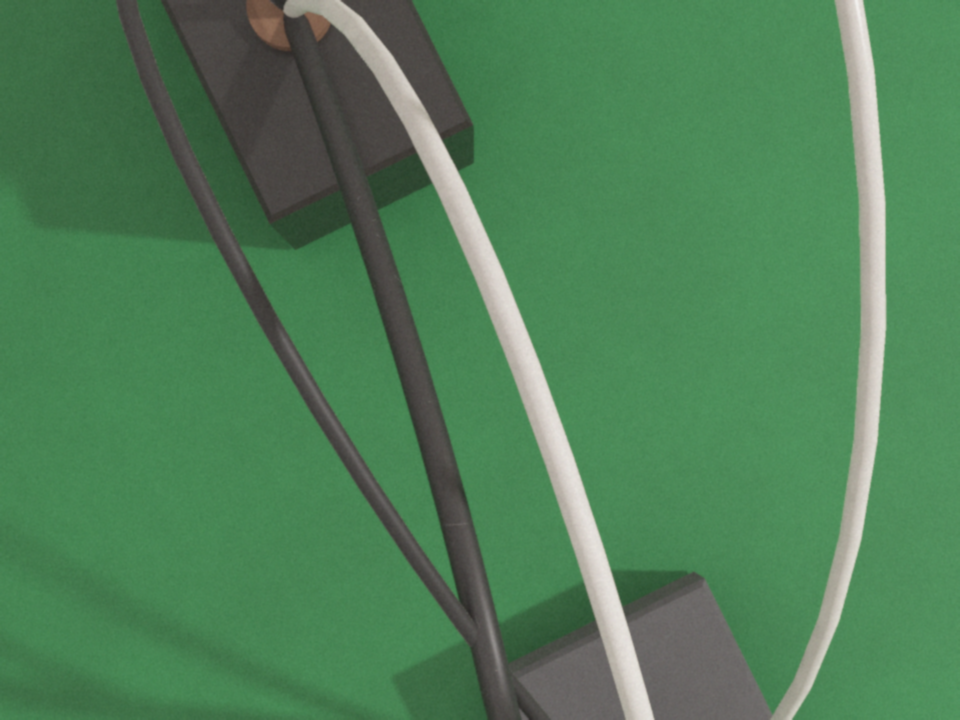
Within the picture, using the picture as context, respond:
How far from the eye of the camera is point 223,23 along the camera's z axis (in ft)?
1.549

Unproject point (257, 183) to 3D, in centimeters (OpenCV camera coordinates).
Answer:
(-7.1, -5.7, 47.0)

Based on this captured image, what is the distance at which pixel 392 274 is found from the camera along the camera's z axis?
415 millimetres

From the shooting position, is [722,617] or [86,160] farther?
[86,160]

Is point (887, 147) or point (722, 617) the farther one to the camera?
point (887, 147)

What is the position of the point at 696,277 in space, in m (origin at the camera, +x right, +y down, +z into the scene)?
(0.080, -0.030, 0.540)

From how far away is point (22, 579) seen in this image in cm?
53.3

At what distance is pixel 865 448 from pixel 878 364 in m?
0.022

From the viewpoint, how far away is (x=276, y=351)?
0.341 meters

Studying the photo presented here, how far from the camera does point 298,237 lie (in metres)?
0.516

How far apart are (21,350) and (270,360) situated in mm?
91

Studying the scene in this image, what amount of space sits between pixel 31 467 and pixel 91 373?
4.1 cm

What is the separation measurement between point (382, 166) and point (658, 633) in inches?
7.28

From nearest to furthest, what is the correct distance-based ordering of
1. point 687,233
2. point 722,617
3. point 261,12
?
point 261,12, point 722,617, point 687,233

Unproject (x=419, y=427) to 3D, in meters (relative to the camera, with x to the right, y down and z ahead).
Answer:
(-0.016, 0.018, 0.394)

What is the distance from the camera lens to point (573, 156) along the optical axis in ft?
1.778

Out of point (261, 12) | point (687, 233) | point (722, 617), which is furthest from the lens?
point (687, 233)

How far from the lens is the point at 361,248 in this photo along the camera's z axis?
42.1 cm

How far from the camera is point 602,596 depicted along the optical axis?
304 mm

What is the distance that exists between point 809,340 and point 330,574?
0.195 metres

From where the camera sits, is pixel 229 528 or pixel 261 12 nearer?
pixel 261 12

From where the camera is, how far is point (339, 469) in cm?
53.6

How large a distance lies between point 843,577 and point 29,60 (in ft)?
1.186
